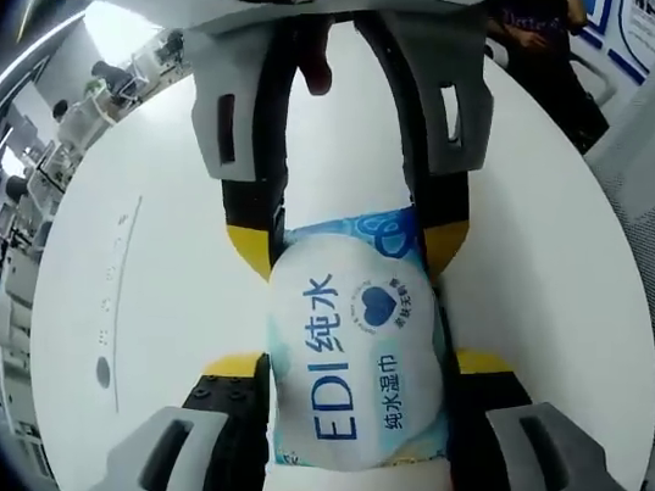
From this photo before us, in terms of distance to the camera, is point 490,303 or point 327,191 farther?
point 327,191

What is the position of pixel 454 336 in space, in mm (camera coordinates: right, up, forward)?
(82, -60, 147)

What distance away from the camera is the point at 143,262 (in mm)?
241

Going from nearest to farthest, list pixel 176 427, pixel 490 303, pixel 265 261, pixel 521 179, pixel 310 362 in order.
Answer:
1. pixel 176 427
2. pixel 310 362
3. pixel 265 261
4. pixel 490 303
5. pixel 521 179

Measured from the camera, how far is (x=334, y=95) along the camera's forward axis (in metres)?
0.285

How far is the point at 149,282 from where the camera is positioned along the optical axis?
22.6 cm

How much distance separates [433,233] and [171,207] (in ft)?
0.935

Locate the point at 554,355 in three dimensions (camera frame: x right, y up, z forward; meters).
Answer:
(0.159, -0.081, 0.118)

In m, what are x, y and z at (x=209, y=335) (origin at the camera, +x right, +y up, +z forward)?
(-0.098, -0.073, 0.186)

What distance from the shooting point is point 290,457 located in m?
0.090

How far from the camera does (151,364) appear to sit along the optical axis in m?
0.185

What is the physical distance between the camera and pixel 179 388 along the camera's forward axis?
171 mm

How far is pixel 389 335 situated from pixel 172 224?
258 millimetres

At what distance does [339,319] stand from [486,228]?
0.468ft

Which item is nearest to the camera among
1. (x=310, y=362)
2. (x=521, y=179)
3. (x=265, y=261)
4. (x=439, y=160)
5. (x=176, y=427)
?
(x=176, y=427)

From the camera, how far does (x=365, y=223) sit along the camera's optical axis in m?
0.129

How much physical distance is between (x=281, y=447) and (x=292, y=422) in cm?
2.0

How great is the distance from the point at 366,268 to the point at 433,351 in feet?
0.149

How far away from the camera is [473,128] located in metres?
0.070

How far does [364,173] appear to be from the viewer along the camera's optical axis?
0.219 meters

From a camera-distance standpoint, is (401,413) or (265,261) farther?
(265,261)

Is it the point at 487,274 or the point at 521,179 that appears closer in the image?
the point at 487,274

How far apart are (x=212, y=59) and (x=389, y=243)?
4.16 inches
